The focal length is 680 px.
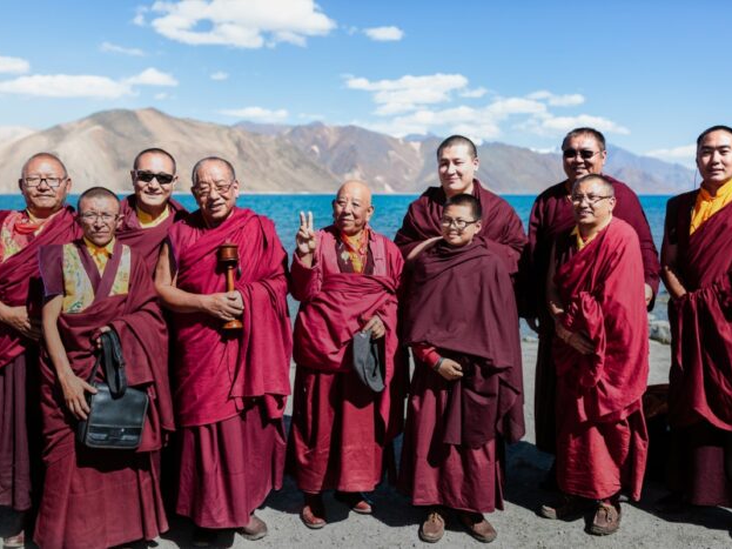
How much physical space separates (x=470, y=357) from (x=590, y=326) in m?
0.68

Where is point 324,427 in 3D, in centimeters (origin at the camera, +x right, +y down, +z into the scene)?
(-25, 92, 411)

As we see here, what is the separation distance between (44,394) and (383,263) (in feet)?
6.53

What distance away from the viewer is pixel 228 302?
3.69m

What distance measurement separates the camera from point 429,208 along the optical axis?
4338 millimetres

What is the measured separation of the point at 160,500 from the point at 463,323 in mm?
1963

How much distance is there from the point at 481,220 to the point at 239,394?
172cm

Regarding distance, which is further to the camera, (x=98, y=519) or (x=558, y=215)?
(x=558, y=215)

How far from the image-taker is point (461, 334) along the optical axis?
380 cm

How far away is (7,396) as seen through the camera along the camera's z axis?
12.6ft

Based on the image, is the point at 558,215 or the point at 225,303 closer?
the point at 225,303

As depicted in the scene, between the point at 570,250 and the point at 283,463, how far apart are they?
2.17 meters

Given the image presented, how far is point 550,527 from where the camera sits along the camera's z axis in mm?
4026

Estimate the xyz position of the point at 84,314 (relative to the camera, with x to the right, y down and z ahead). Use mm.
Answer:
(-1452, 206, 3531)

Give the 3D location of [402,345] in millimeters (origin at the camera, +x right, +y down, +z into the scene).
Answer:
(217, 420, 4031)

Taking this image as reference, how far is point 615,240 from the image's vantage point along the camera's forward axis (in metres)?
3.71

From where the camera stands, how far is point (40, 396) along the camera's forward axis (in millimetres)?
3707

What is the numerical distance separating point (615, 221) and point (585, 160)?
0.65 metres

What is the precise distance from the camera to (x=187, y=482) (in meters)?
3.81

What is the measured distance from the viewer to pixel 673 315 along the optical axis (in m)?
4.02
